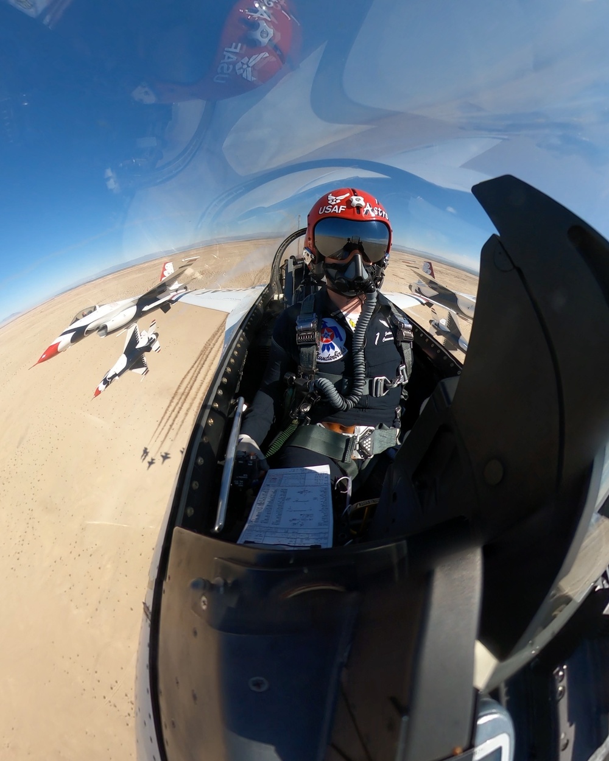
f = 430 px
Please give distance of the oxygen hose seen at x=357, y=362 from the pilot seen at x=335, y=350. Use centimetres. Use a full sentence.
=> The estimated distance from the pilot seen at x=335, y=350 to the oxygen hose seen at x=357, y=362 is 7.6 centimetres.
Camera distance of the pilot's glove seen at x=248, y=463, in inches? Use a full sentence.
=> The z-distance from the camera to the pilot's glove seen at x=248, y=463 is 43.9 inches.
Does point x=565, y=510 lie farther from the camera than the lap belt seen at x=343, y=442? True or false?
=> false
